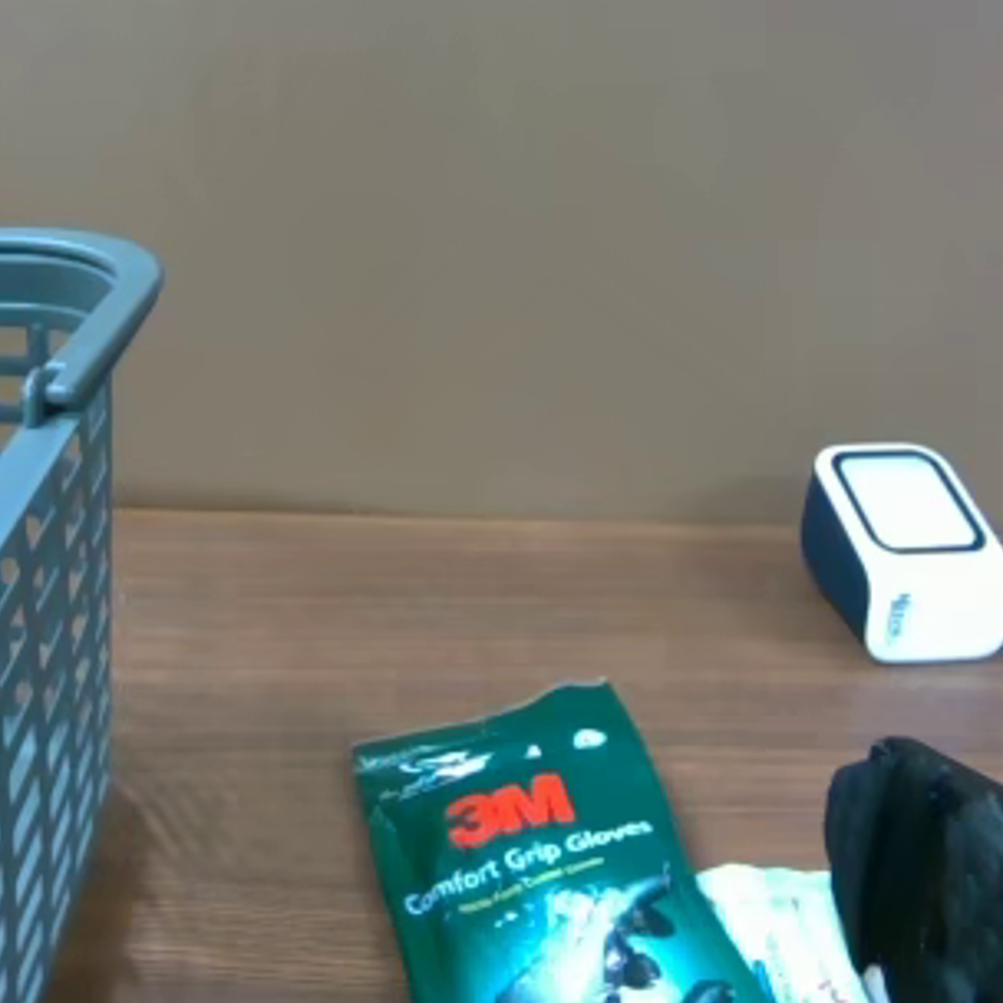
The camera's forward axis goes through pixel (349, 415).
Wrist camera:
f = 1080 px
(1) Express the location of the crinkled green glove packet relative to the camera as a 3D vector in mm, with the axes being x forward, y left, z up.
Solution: (435, -84, -203)
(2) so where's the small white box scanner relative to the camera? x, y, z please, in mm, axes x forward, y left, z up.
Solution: (625, -328, -79)
